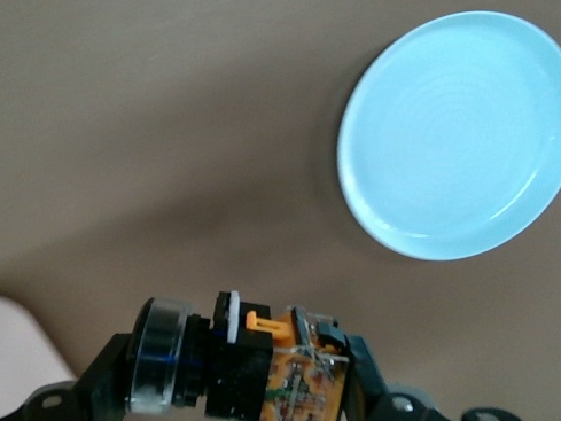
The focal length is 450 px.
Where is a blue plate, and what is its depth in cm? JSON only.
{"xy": [460, 129], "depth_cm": 34.0}
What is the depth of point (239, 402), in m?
0.13
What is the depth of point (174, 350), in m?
0.13
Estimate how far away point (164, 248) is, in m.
0.34
